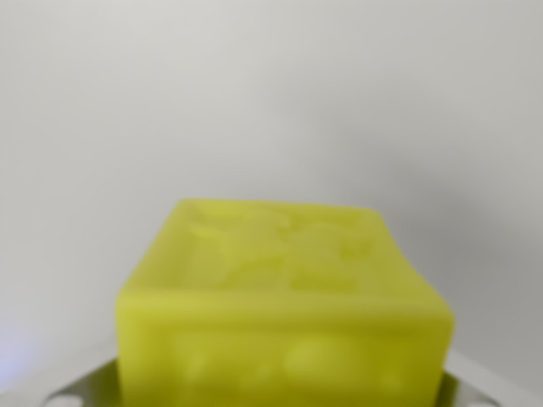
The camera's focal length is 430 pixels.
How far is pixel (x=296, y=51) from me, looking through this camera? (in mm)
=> Roughly 341 mm.
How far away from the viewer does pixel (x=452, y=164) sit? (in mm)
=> Estimated at 367 mm.
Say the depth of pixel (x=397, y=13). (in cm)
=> Approximately 33.4 cm.
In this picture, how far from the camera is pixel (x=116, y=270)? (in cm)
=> It's about 39.1 cm away.
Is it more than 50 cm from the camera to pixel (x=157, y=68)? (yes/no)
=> no
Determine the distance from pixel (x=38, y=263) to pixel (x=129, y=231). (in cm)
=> approx 8.8 cm
